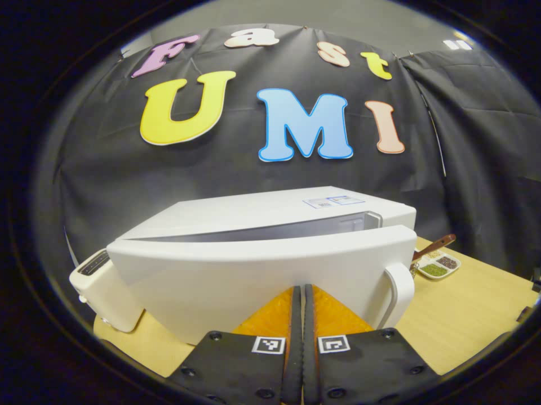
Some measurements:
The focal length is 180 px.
Question: What's the range from the camera to the brown-handled utensil at (435, 246)?
Answer: 24.4 cm

Question: What's the length of the vector from the white microwave oven at (273, 216) to the microwave door at (256, 281)?
Answer: 10.6 cm

Question: How far is point (425, 129) to the brown-handled utensil at (435, 246)?
Answer: 91.0 cm

Question: Tell me the distance from the viewpoint to the microwave door at (256, 281).
Answer: 13.5 cm

